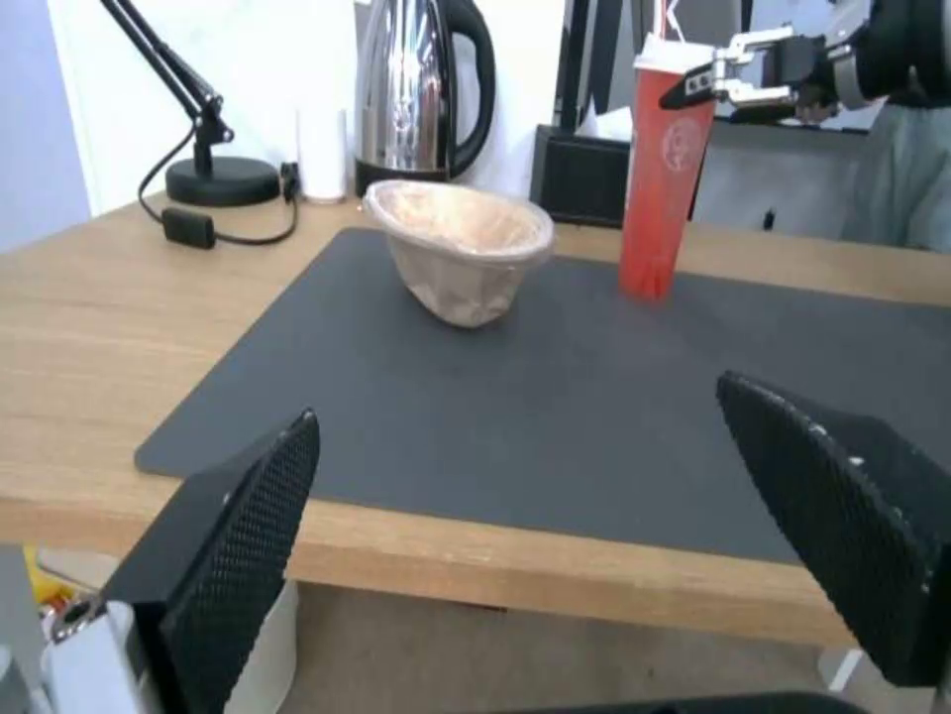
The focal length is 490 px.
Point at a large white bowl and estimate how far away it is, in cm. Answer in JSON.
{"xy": [441, 241], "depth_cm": 36.1}
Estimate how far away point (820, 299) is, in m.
0.58
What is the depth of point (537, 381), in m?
0.37
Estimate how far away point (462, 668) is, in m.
1.03
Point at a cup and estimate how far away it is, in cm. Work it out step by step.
Pixel: (669, 145)
Endpoints: (631, 165), (698, 170)
Apparent size = √((698 − 631)² + (170 − 165)²) = 67 px
Actual size ≈ 6.3 cm
Distance = focal length × actual size ÷ apparent size = 490 × 6.3 ÷ 67 = 46.1 cm
